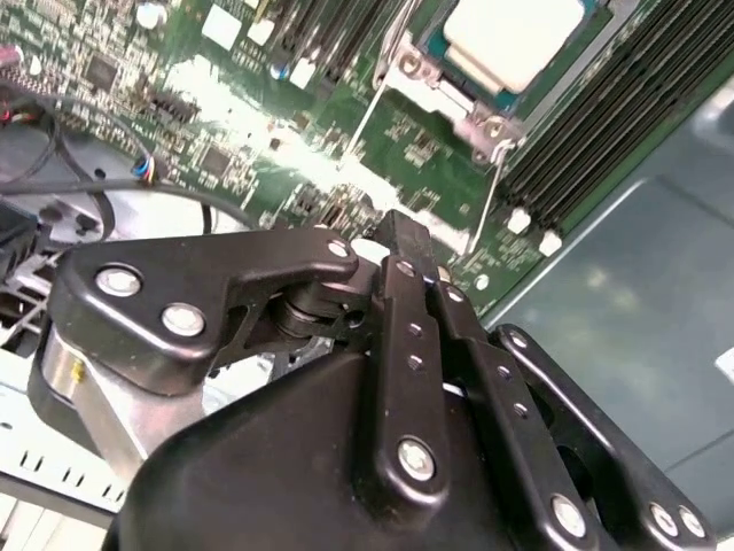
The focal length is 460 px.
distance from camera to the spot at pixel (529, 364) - 11.1 centimeters
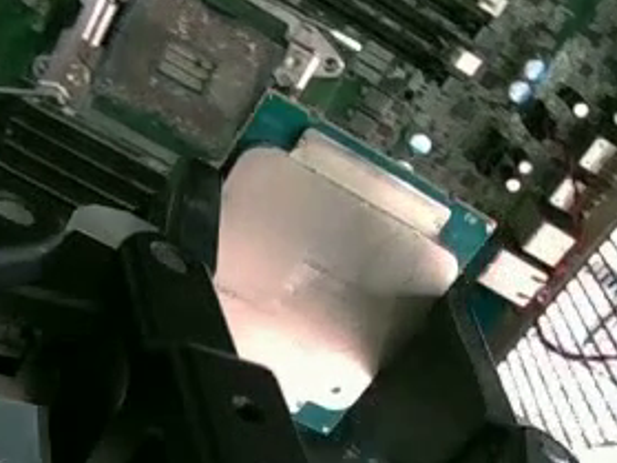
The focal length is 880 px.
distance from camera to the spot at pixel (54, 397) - 10.5 centimeters
